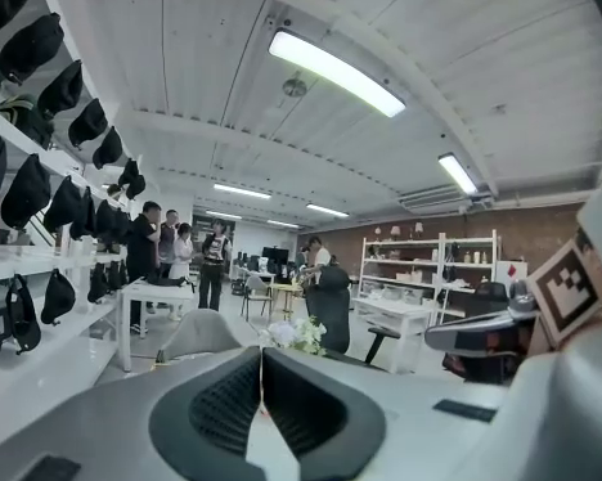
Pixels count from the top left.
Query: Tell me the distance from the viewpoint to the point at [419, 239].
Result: 4.10m
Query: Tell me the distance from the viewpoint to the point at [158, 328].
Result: 2.05m
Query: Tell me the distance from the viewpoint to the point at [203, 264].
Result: 2.59m
